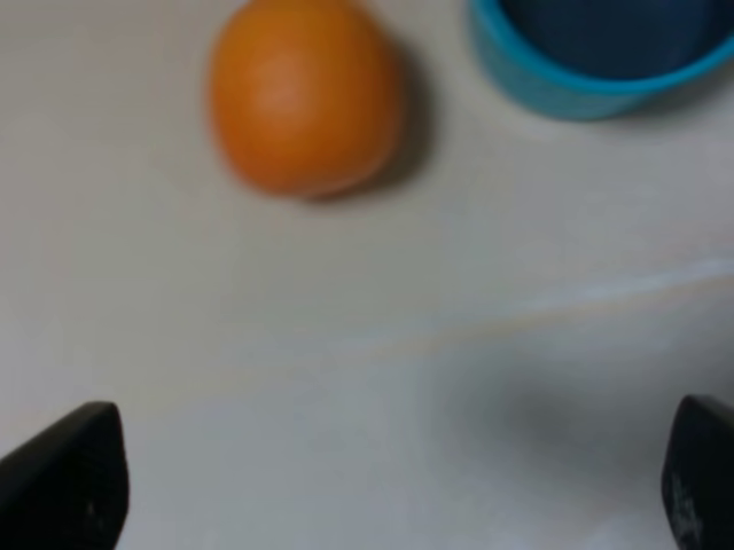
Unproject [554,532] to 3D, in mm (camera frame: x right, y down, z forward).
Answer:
(80, 112, 311)

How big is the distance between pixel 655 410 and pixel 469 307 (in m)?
0.092

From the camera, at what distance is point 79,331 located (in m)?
0.320

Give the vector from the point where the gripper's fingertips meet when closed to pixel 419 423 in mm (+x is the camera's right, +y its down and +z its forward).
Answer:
(17, 35, 190)

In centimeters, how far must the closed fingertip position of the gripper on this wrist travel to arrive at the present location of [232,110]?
16.4

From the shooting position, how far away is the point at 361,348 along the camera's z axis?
0.314m

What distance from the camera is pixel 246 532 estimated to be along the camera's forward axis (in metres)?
0.318

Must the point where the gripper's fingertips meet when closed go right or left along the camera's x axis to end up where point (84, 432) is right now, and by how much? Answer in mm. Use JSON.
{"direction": "left", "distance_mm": 48}

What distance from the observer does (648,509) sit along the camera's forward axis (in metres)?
0.309

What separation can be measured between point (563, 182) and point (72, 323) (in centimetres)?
23.0

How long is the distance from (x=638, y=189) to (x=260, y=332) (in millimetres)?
179

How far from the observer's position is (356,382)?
0.314 metres

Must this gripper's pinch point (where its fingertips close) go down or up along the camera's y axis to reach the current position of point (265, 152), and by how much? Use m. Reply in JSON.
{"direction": "up", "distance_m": 0.076}

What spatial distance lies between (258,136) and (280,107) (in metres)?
0.014

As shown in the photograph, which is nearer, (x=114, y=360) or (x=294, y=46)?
(x=294, y=46)

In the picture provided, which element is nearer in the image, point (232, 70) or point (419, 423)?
point (232, 70)

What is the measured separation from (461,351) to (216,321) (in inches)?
4.41

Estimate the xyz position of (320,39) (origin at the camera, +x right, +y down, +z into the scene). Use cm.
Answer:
(-1.8, -8.4, 24.3)

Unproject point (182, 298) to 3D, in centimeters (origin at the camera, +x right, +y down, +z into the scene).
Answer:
(-8.6, 0.9, 31.7)

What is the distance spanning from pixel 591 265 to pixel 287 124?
0.149 metres

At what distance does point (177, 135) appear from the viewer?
1.036ft

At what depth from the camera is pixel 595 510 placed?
1.016ft

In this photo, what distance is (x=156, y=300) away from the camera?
0.318m

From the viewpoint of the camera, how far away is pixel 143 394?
0.319 metres
